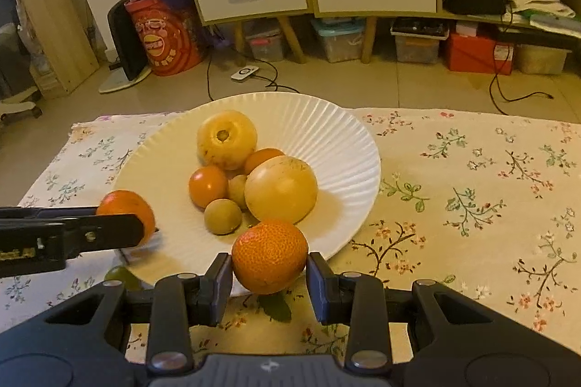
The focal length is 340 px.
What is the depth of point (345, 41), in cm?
101.3
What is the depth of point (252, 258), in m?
0.14
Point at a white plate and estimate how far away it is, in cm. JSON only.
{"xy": [318, 133], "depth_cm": 27.9}
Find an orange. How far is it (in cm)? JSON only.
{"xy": [270, 254], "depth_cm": 13.8}
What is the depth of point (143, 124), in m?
0.40
